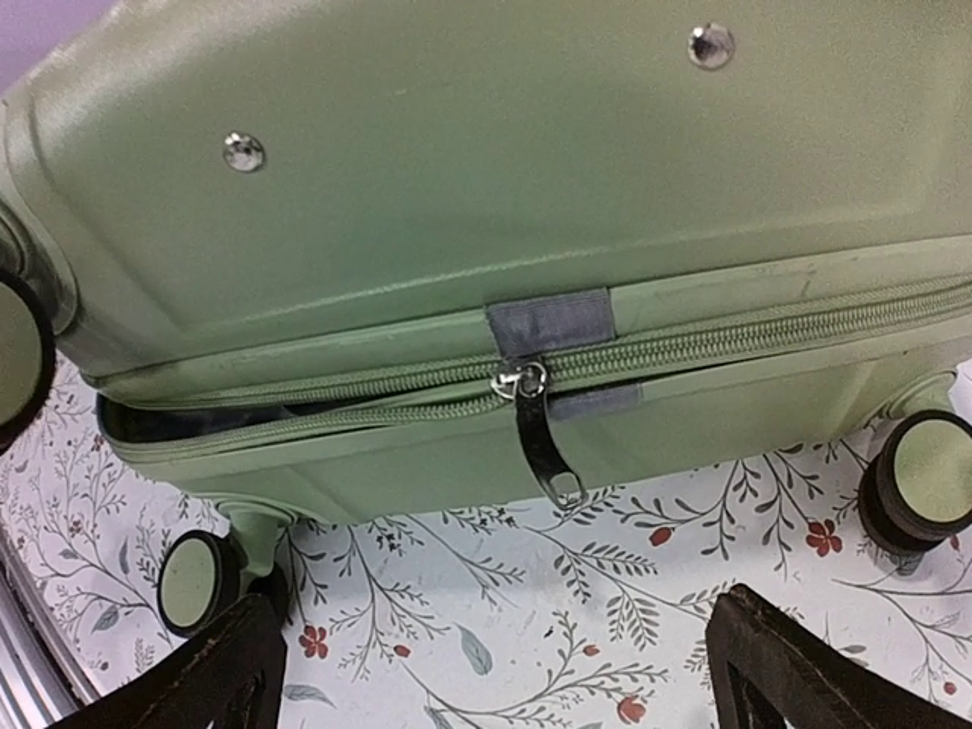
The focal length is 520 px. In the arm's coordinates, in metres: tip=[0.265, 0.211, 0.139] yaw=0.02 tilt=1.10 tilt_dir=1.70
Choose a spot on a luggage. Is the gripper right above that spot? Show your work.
Luggage: at (369, 258)
Spot straight below the gripper: (565, 662)
Gap right in the image ≈ -0.021 m
Gap up in the image ≈ 0.077 m
Image right, in the arm's axes = (cos(yaw), sin(yaw)) = (cos(0.02), sin(0.02)) = (1.000, 0.020)
Image up, in the arm's axes = (-sin(yaw), cos(yaw)) = (-0.020, 1.000)
Move = gap right · image right + gap up · image up = -0.021 · (1.000, 0.020) + 0.077 · (-0.020, 1.000) = (-0.023, 0.077) m
Target = tip + move = (0.265, 0.211) + (-0.023, 0.077) = (0.242, 0.288) m
Distance to move = √((-0.023)² + 0.077²) = 0.080 m
Lined up (within 0.02 m)? 0.080 ≥ 0.02, so no
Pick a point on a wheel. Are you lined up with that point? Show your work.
Wheel: at (916, 486)
Spot straight below the gripper: (565, 662)
Gap right in the image ≈ 0.155 m
Gap up in the image ≈ 0.035 m
Image right, in the arm's axes = (cos(yaw), sin(yaw)) = (cos(0.02), sin(0.02)) = (1.000, 0.020)
Image up, in the arm's axes = (-sin(yaw), cos(yaw)) = (-0.020, 1.000)
Move = gap right · image right + gap up · image up = 0.155 · (1.000, 0.020) + 0.035 · (-0.020, 1.000) = (0.154, 0.038) m
Target = tip + move = (0.265, 0.211) + (0.154, 0.038) = (0.419, 0.249) m
Distance to move = √(0.154² + 0.038²) = 0.159 m
Lined up (within 0.02 m)? 0.159 ≥ 0.02, so no
